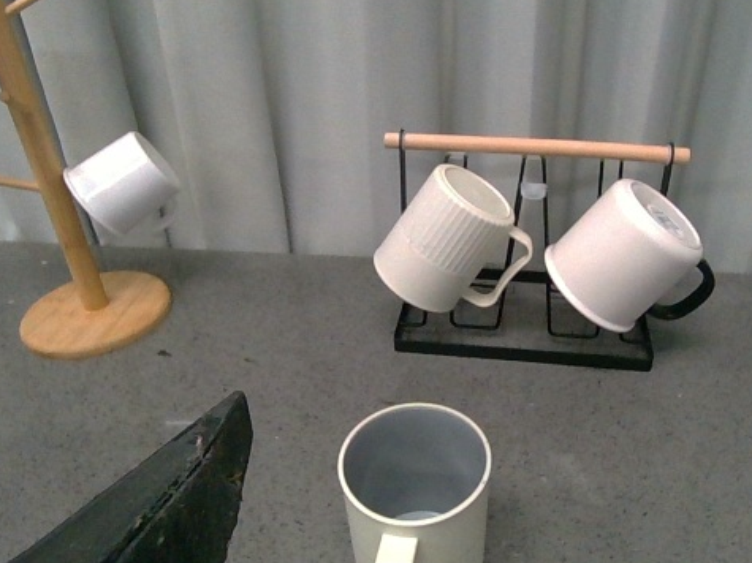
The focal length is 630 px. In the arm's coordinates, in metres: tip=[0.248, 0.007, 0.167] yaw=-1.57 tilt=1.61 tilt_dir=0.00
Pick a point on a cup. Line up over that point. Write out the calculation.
Cup: at (415, 506)
Spot straight below the gripper: below the picture
Gap right in the picture ≈ -0.036 m
Gap up in the picture ≈ 0.214 m
Picture right, in the arm's axes = (cos(yaw), sin(yaw)) = (cos(-1.57), sin(-1.57)) = (0.001, -1.000)
Picture up, in the arm's axes = (-sin(yaw), cos(yaw)) = (1.000, 0.001)
Move = gap right * picture right + gap up * picture up = -0.036 * (0.001, -1.000) + 0.214 * (1.000, 0.001) = (0.214, 0.036) m
New position = tip + move = (0.248, 0.007) + (0.214, 0.036) = (0.462, 0.043) m
Length of the move = sqrt(0.214^2 + 0.036^2) = 0.217 m
Lined up already (within 0.02 m)? 0.217 >= 0.02, so no
